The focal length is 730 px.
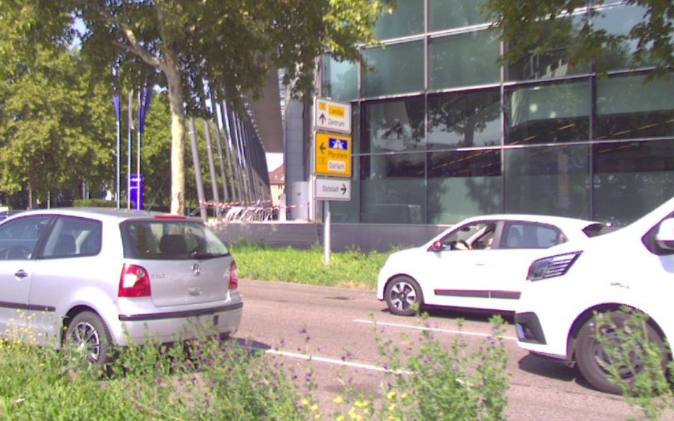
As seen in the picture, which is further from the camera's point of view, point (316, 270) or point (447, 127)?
point (447, 127)

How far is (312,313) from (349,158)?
6.50m

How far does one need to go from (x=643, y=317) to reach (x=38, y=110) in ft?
151

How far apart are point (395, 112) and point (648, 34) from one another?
15781mm

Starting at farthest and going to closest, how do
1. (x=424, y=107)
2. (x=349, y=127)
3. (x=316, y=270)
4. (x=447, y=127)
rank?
(x=447, y=127), (x=424, y=107), (x=349, y=127), (x=316, y=270)

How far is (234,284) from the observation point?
21.9 feet

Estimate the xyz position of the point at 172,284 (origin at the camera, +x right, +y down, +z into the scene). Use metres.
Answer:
(-1.37, 0.60, 5.97)

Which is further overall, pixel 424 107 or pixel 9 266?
pixel 424 107

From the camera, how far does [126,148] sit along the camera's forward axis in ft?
173

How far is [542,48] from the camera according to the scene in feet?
47.9

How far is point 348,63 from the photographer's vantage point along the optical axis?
724 inches

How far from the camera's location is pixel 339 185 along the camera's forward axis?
17.1 m

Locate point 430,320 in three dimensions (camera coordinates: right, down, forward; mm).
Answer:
(1360, 1588, 11200)

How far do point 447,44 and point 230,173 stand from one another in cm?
3229

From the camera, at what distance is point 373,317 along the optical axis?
11496 mm

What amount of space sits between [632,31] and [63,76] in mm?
46130

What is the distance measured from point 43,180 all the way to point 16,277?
60.2 metres

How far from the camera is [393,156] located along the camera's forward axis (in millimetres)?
26270

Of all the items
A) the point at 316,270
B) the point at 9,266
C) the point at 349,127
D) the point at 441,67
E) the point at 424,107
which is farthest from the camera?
the point at 441,67

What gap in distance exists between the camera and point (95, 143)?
51301 mm

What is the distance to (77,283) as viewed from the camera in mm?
5877

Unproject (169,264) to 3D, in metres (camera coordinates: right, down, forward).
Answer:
(-1.40, 0.45, 6.00)

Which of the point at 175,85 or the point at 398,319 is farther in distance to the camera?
the point at 175,85
